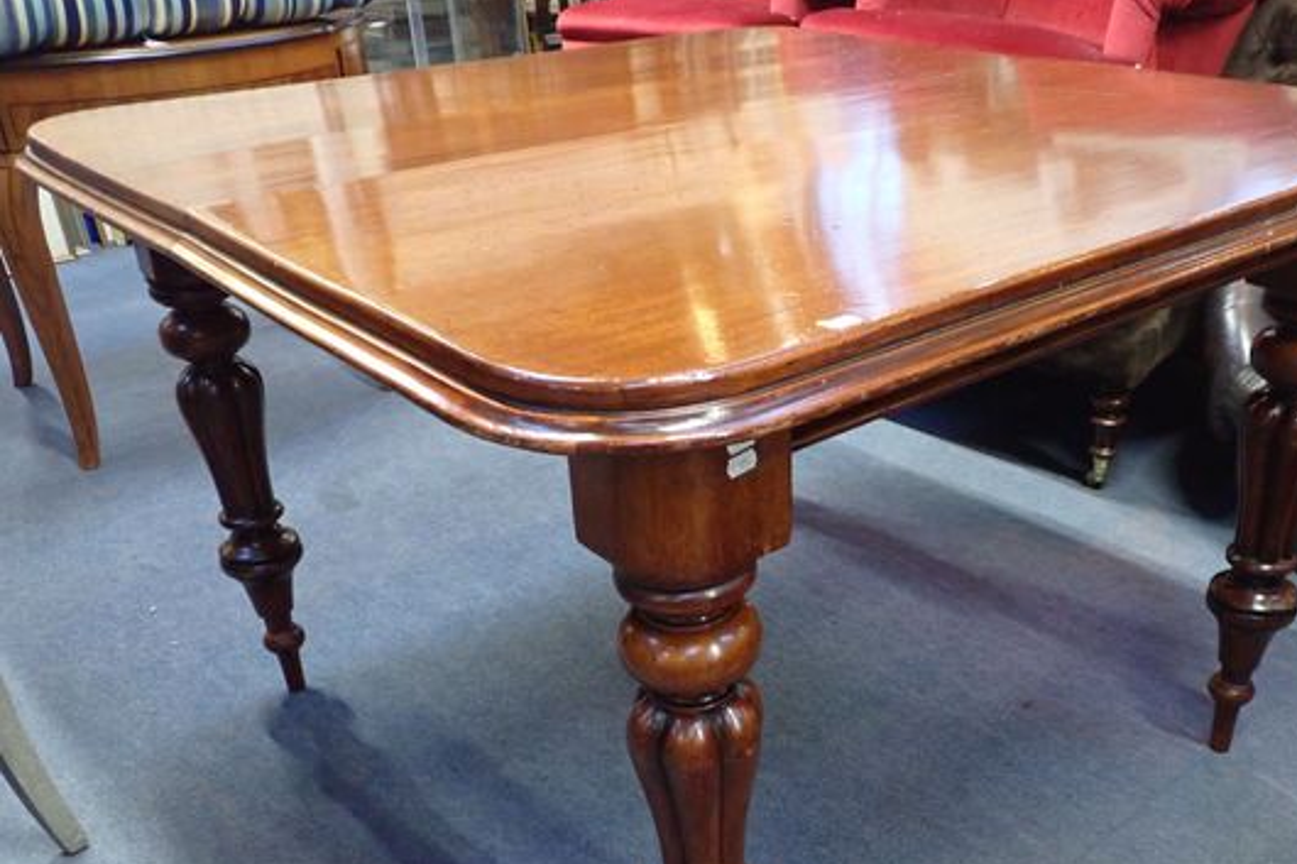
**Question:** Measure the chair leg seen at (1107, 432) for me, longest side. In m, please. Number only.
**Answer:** 0.17

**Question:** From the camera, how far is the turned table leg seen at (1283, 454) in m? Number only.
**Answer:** 2.22

